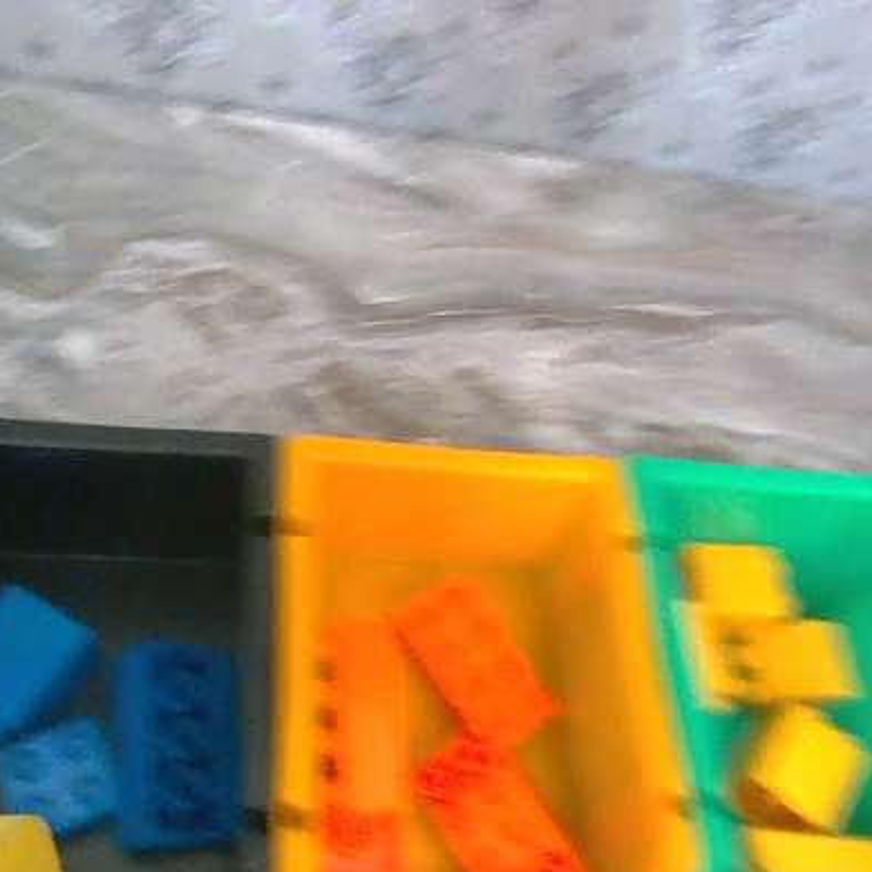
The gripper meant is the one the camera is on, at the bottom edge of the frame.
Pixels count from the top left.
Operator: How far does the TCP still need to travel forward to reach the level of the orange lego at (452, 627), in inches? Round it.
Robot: Around 9 in forward.
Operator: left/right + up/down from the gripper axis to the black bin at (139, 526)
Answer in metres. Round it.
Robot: The alignment correction needed for the black bin at (139, 526) in the gripper's frame is 0.12 m to the left and 0.06 m down.
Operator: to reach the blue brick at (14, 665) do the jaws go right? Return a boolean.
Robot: false
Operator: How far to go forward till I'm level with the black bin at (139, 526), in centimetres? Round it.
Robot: The black bin at (139, 526): 22 cm.
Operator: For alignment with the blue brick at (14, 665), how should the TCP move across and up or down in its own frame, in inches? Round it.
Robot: It's 6 in to the left and 3 in down.
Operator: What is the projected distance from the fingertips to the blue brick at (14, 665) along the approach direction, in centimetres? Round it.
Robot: Around 16 cm forward.
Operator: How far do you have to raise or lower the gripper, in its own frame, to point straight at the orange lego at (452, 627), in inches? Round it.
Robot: Shift 4 in down.
